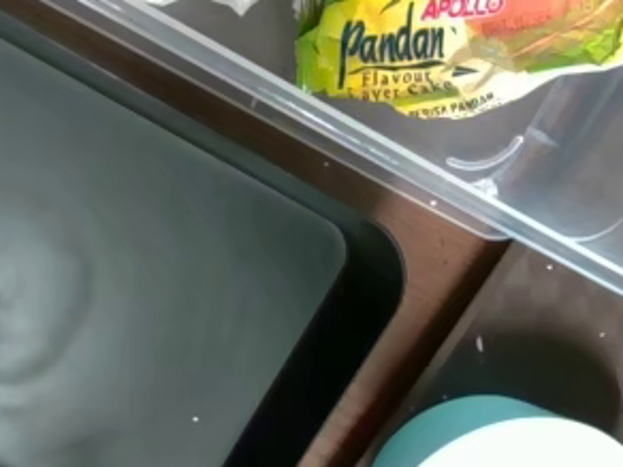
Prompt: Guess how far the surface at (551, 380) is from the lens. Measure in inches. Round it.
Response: 13 inches

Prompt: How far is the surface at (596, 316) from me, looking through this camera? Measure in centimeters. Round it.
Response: 32 centimeters

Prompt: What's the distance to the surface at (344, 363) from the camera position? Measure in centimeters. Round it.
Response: 26 centimeters

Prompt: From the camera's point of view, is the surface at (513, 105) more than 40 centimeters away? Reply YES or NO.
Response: NO

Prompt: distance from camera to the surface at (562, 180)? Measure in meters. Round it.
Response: 0.28 meters

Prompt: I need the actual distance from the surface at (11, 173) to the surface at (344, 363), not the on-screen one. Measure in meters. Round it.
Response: 0.14 meters

